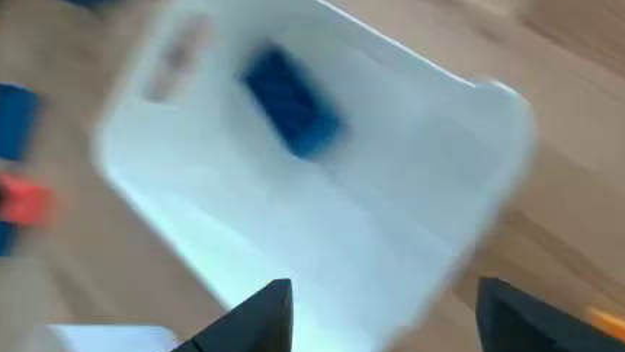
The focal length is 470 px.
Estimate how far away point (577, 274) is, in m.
0.221
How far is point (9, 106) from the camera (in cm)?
40.7
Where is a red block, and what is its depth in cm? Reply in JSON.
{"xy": [23, 208], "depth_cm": 39.1}
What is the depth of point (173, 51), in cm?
25.9
